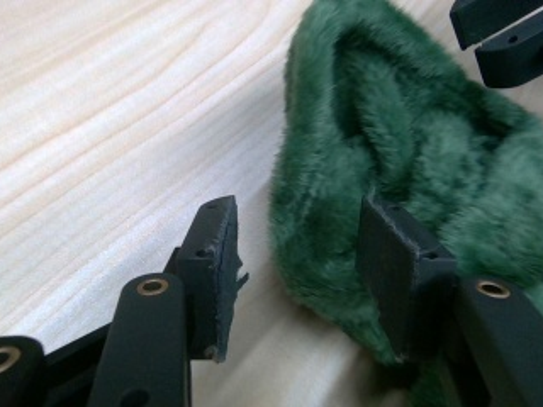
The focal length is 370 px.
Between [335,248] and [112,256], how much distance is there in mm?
83

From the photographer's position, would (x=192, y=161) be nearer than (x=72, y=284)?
No

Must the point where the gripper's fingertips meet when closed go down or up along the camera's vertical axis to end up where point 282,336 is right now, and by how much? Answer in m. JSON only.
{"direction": "down", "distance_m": 0.041}

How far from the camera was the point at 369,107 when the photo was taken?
0.138 meters

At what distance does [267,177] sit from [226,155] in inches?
0.81

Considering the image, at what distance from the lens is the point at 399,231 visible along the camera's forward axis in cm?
8.2

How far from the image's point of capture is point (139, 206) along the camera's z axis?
0.147 metres

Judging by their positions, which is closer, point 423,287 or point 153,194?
point 423,287

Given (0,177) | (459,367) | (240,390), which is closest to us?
(459,367)

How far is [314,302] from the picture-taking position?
12.9cm

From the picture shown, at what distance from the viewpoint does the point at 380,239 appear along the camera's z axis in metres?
0.089

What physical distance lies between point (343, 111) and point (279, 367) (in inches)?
3.85

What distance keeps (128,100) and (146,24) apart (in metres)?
0.052

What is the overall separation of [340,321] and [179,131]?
10.5 centimetres

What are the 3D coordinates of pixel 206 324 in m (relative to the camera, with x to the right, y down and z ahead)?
(-0.014, 0.025, 0.076)

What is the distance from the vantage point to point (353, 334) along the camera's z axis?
0.130 m

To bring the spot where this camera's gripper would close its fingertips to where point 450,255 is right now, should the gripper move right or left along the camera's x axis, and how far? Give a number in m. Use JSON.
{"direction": "right", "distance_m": 0.027}

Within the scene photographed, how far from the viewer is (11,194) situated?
141 mm

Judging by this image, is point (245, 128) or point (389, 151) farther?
point (245, 128)

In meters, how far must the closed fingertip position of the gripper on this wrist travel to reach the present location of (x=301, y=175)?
0.019

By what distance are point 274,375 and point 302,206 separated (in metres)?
0.060

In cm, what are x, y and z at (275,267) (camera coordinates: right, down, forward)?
(0.2, 2.5, 14.4)

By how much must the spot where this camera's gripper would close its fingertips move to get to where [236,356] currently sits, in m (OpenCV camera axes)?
(-0.020, 0.046, 0.014)

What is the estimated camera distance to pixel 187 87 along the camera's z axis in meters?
0.177

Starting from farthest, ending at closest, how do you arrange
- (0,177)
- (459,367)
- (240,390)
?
(0,177) > (240,390) > (459,367)

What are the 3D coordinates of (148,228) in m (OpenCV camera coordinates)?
(-0.048, 0.010, 0.143)

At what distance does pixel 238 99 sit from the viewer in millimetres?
178
